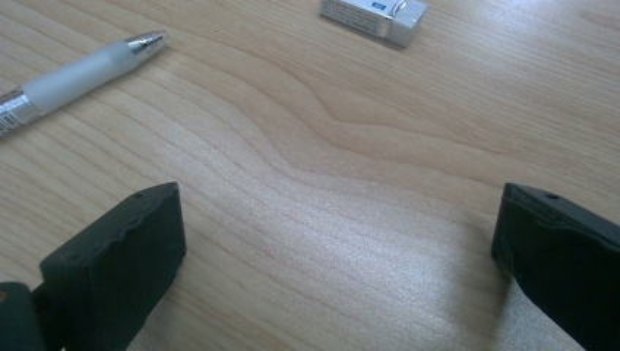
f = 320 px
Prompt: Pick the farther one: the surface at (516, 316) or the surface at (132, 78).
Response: surface at (132, 78)

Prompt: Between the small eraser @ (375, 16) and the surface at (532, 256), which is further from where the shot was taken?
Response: small eraser @ (375, 16)

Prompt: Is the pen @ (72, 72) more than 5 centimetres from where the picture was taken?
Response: yep

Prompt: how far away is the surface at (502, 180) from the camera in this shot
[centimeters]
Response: 10.8

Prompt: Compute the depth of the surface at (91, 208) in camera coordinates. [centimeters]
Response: 10.4

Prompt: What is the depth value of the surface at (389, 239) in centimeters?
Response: 9.9

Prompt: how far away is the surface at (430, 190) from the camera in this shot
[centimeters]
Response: 10.6

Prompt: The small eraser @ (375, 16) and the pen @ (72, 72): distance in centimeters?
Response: 12.0

